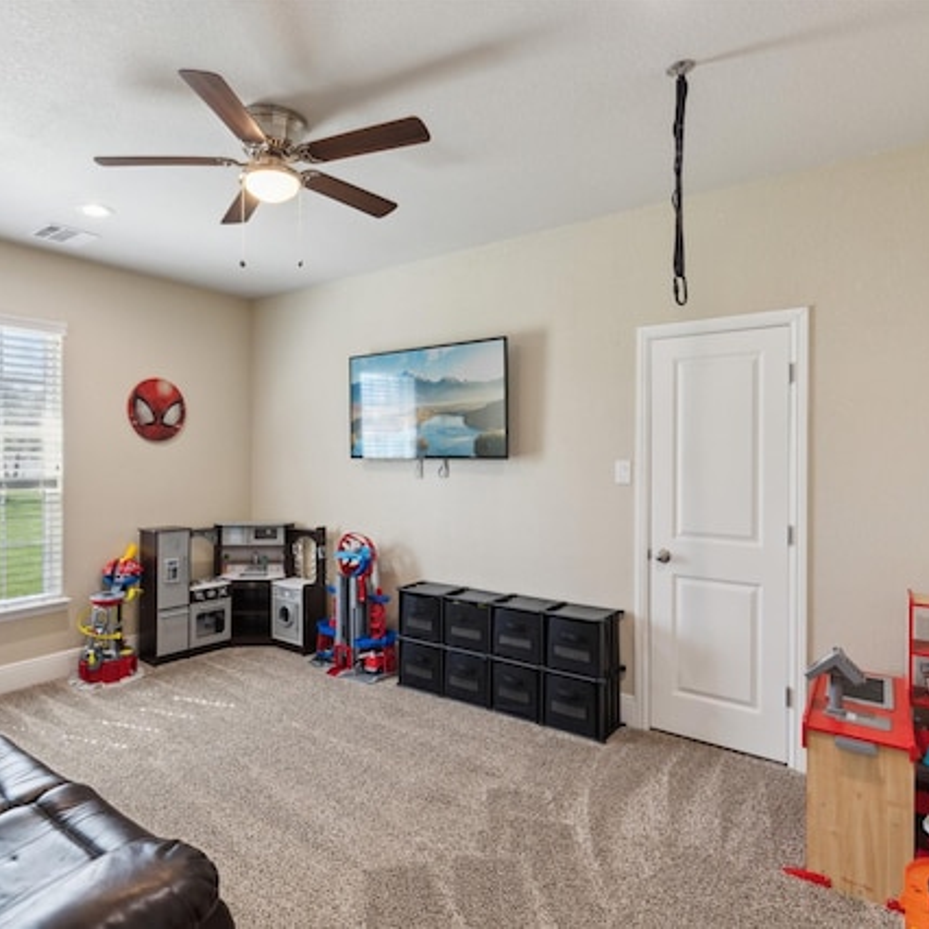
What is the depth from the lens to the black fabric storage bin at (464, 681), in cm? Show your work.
Edge pixels: (467, 652), (467, 702)
Physical size across the line of sight ≈ 29.6 cm
Size in the image = 702 − 652 = 50 px
Focal length ≈ 650 px
Distance from the camera = focal length × physical size ÷ size in the image = 650 × 29.6 ÷ 50 = 384.8 cm
